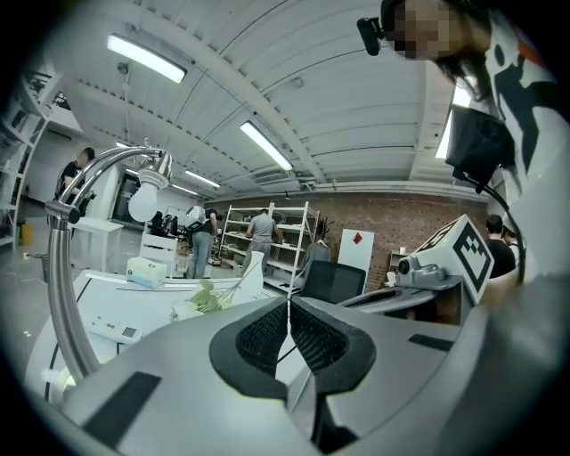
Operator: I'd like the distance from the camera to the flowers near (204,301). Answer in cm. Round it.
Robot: The flowers near (204,301) sits about 24cm away.
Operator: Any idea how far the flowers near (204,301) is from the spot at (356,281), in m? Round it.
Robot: Approximately 1.09m.
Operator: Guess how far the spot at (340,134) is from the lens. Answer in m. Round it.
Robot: Approximately 1.85m.
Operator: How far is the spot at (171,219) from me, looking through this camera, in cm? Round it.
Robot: Maybe 413cm.
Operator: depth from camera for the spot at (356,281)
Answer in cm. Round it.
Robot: Roughly 99cm from the viewpoint.
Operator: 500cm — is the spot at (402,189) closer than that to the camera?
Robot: Yes.
